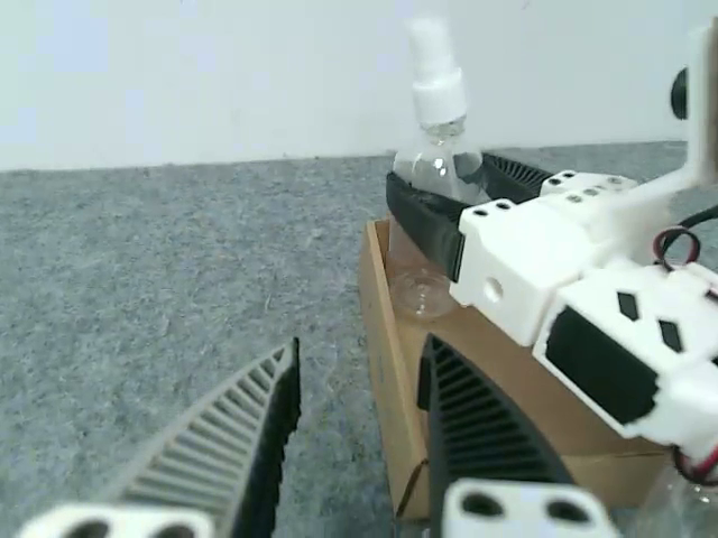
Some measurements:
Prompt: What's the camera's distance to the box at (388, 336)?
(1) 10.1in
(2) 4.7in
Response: (1)

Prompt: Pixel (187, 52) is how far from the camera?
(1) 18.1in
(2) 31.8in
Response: (1)

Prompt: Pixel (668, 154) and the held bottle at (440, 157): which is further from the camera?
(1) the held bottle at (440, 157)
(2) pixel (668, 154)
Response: (2)

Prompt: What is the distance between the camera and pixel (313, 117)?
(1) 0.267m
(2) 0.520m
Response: (2)

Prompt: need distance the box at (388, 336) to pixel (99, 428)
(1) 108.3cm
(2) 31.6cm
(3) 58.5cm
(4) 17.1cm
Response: (4)

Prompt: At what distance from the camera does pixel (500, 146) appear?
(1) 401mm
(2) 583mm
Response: (2)

